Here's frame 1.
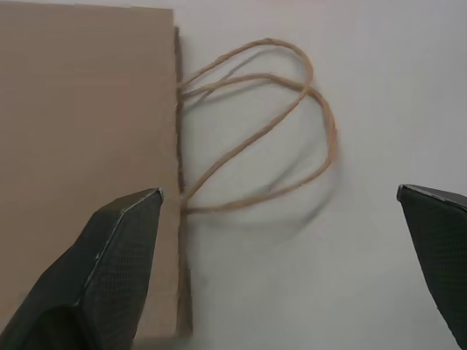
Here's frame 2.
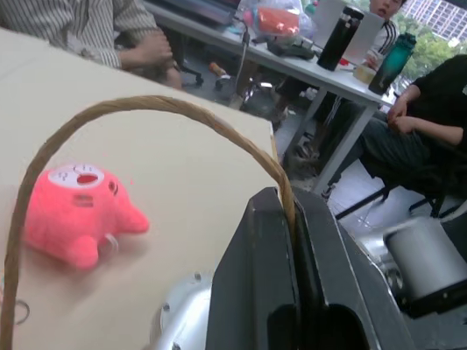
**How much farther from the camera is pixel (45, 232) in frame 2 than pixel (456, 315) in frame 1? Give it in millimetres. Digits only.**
217

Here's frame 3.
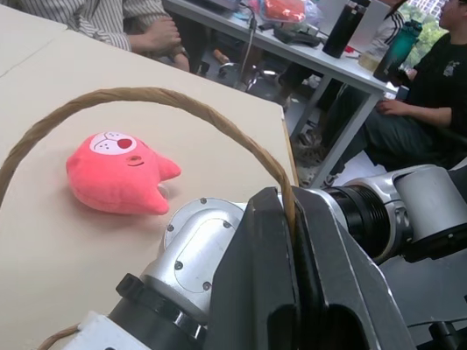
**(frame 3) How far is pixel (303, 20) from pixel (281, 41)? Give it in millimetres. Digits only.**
110

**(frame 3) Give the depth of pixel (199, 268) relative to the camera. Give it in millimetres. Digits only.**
182

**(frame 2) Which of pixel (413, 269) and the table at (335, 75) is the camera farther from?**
table at (335, 75)

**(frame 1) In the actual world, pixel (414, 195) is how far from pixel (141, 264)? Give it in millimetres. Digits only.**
71

